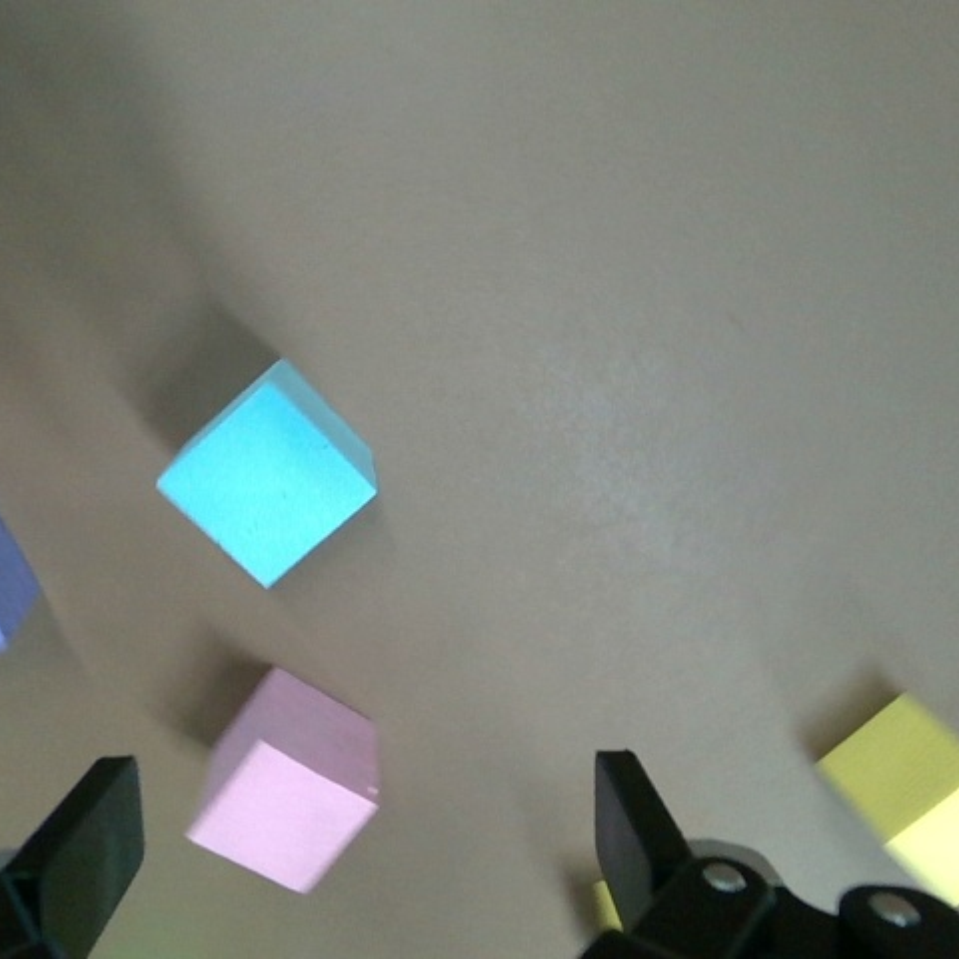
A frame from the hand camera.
Q: lateral offset of the pink block at pixel (292,778) from the end effector's fingertips. A rough figure will do.

4 cm left.

How far does the yellow cube at pixel (946,810) sit from the gripper fingertips? A rough figure will do.

34 cm.

how far ahead along the gripper direction is the pink block at pixel (292,778)
A rough figure will do.

15 cm.

Gripper vs the pink block at pixel (292,778) in the camera picture: move up or move down to point straight at it?

Down.

